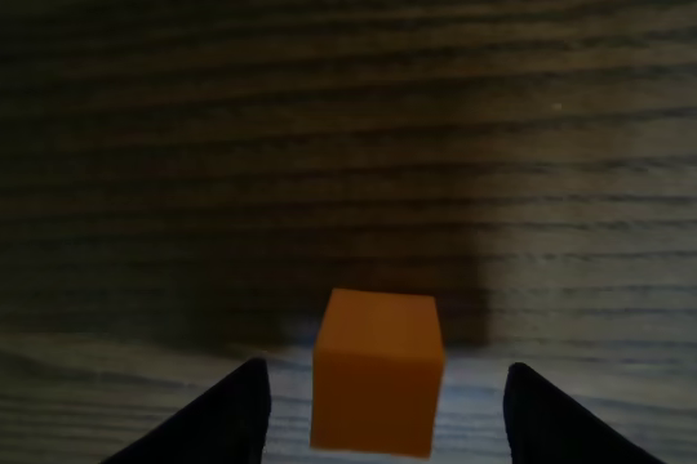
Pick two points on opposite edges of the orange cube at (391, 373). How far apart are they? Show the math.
True span ≈ 2.5 cm
Opposite edges: (314, 367), (440, 378)
Apparent span = √((440 - 314)² + (378 - 367)²) = 126 px
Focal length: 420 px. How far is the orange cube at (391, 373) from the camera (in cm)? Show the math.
Distance from the camera = focal length × true span / apparent span = 420 × 2.5 / 126 = 8.3 cm
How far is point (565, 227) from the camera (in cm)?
9.9
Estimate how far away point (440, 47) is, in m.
0.085
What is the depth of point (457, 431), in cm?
11.9
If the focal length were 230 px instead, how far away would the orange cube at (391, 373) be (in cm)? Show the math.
Distance from the camera = focal length × true span / apparent span = 230 × 2.5 / 126 = 4.6 cm
